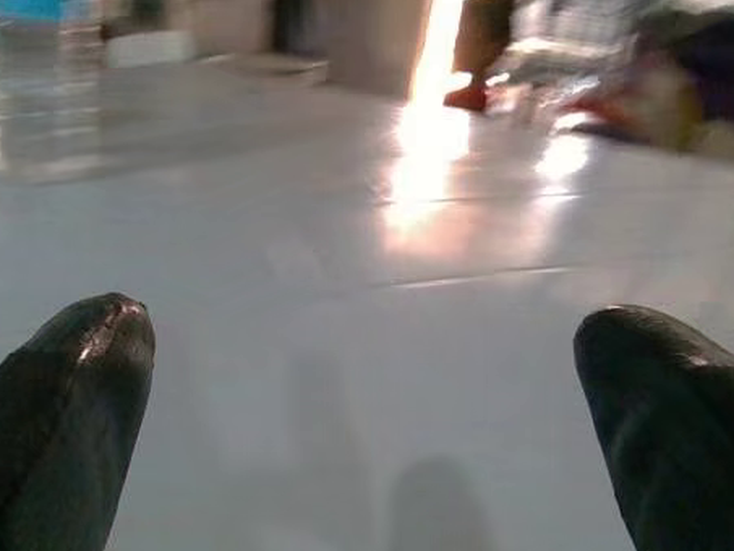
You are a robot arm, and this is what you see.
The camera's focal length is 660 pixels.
Q1. Could you estimate how far the spot at pixel x=381, y=375 is from the camera? [inches]
A1. 9.3

Q2. Tell me which of the spot at pixel x=464, y=490 and the spot at pixel x=718, y=375 is more distant from the lens.
A2. spot at pixel x=464, y=490

Q3. Could you tell me how far apart the spot at pixel x=598, y=226 and the spot at pixel x=678, y=457 really are? [inches]
A3. 15.7

Q4. Can you tell if the spot at pixel x=127, y=310 is closer to the camera than the spot at pixel x=550, y=260?
A4. yes

Q5. So how far is the spot at pixel x=550, y=260 from the spot at pixel x=464, y=490? [inches]
A5. 8.5

